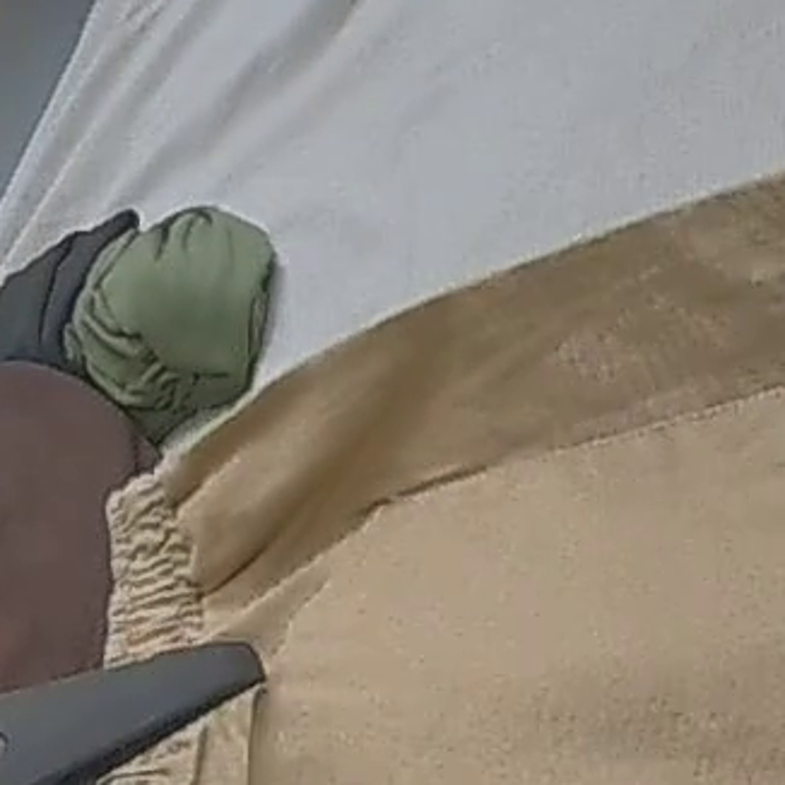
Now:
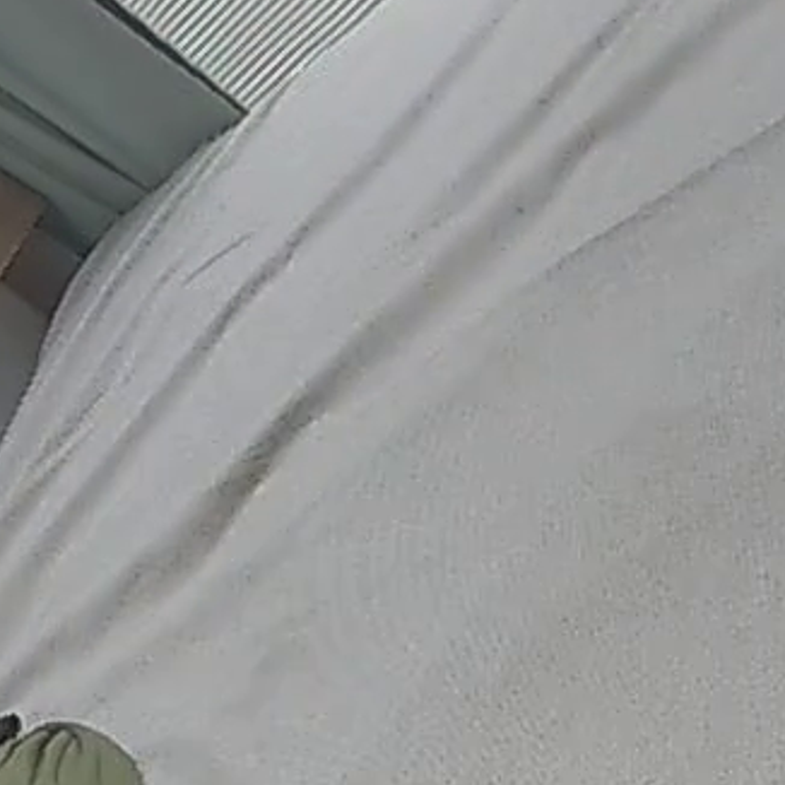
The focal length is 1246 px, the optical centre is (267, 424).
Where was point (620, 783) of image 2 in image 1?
out of view
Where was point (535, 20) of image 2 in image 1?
out of view
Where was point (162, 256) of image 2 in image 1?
out of view
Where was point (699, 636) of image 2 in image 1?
out of view
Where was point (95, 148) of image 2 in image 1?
out of view
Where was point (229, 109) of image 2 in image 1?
out of view
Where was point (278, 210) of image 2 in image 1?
out of view
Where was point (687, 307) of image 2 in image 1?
out of view
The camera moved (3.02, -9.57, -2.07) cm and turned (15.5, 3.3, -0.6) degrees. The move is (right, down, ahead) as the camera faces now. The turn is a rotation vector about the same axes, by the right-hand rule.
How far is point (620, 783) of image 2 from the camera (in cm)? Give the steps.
In image 1: out of view, so can't triangulate
Depth ≈ 34.5 cm
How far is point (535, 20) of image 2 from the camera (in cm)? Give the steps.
In image 1: out of view, so can't triangulate
Depth ≈ 79.9 cm
